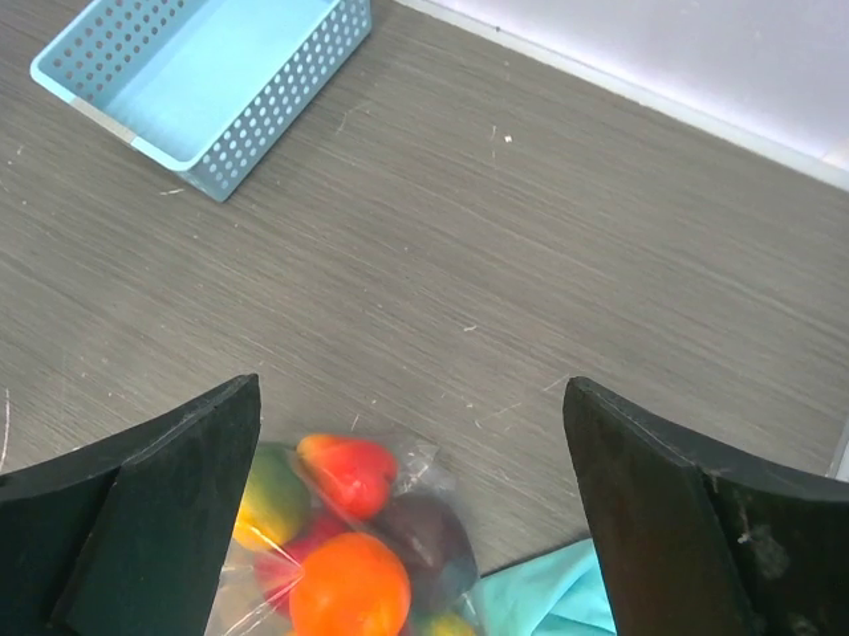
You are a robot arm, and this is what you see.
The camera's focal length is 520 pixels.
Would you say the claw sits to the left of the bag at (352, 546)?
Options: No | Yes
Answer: No
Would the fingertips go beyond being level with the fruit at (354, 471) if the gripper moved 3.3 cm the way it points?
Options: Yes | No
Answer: No
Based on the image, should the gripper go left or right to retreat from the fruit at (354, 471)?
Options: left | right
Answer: right
